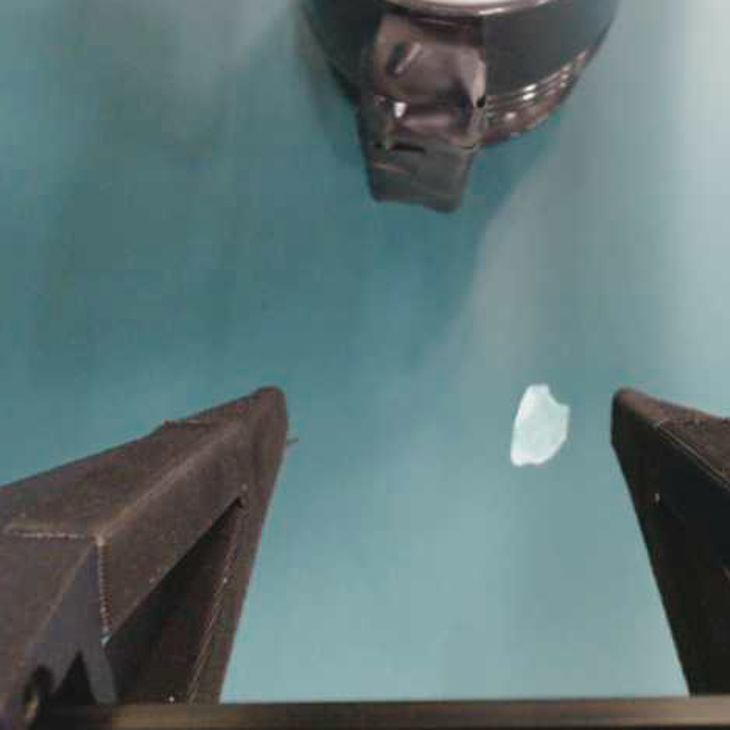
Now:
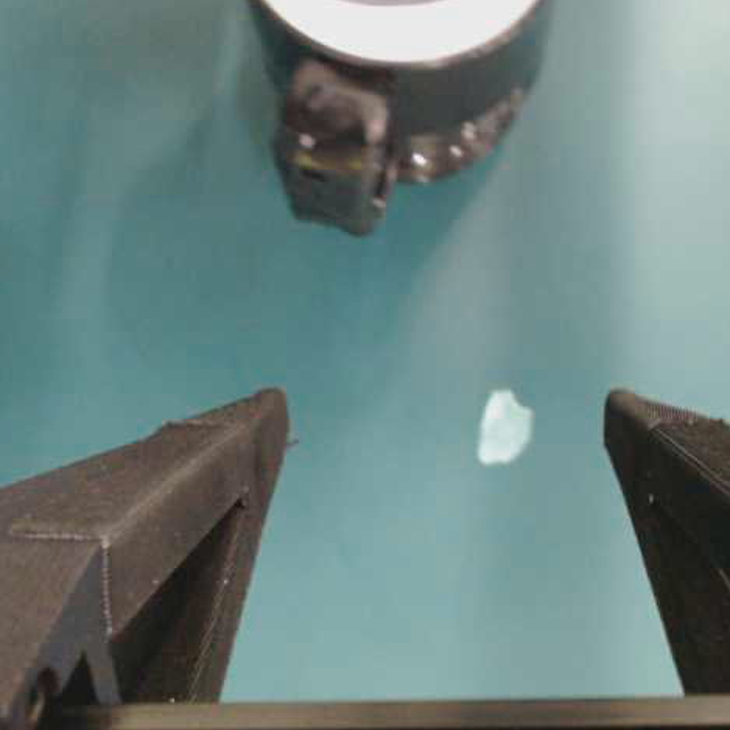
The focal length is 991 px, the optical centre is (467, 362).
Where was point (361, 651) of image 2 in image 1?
[380, 667]
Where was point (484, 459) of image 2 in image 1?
[516, 461]
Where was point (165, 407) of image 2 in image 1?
[169, 396]
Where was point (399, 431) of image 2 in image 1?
[423, 427]
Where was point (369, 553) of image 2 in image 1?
[389, 560]
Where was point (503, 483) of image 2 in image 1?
[536, 486]
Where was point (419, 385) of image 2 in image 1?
[446, 377]
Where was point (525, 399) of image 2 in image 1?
[562, 395]
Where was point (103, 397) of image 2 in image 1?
[101, 385]
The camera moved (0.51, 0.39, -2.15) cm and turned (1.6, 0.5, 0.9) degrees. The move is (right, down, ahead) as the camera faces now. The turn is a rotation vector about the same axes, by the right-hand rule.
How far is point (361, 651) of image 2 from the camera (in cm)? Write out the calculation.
Match in image 1: (380, 667)
Lens distortion: small
Without the rotation = (380, 667) rotated by (-1.6, -0.5, -0.9) degrees = (376, 699)
Disparity in y = 699 − 651 = 48 px
Pixels from centre = 699 − 362 = 337 px
Depth = (focal length × move down − pixels from centre × move ahead) / disparity = (991 × 0.39 − 337 × (-2.15)) / 48 = (386.49 − (-724.55)) / 48 = 1111.04 / 48 = 23.1 cm
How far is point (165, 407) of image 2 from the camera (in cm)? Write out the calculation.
Match in image 1: (169, 396)
Lens distortion: small
Without the rotation = (169, 396) rotated by (-1.6, -0.5, -0.9) degrees = (160, 429)
Disparity in y = 429 − 407 = 22 px
Pixels from centre = 429 − 362 = 67 px
Depth = (focal length × move down − pixels from centre × move ahead) / disparity = (991 × 0.39 − 67 × (-2.15)) / 22 = (386.49 − (-144.05)) / 22 = 530.54 / 22 = 24.1 cm
